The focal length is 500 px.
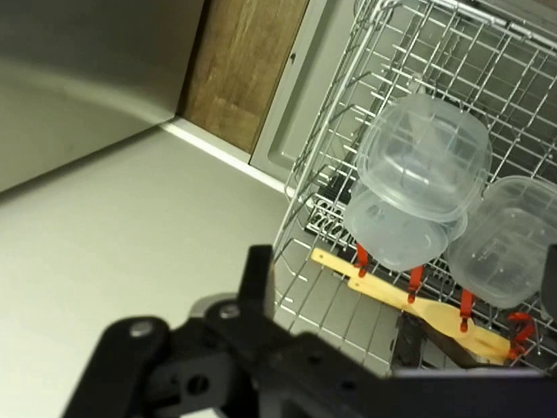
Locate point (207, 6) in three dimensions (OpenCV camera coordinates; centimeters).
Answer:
(-18.2, -52.7, 132.4)

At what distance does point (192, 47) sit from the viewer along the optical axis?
1388 mm

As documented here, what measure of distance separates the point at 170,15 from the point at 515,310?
0.942 m

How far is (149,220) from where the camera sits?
3.421 feet

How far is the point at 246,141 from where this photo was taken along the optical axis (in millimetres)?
1449

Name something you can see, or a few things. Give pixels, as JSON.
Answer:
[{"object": "wire rack", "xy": [507, 31]}]

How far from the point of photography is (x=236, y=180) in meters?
1.354

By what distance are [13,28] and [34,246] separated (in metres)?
0.334

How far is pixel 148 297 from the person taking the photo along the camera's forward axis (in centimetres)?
85.3

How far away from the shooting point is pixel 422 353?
794mm

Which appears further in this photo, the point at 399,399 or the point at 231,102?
the point at 231,102

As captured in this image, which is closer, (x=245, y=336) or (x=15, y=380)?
(x=245, y=336)

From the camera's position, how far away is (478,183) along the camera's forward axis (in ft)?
2.085

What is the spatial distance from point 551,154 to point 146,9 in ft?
2.659

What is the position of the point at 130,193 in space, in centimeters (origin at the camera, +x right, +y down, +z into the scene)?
(-31.6, -3.3, 109.8)

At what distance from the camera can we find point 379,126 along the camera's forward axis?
0.692 metres

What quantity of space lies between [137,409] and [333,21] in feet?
3.687

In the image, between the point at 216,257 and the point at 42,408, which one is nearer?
the point at 42,408
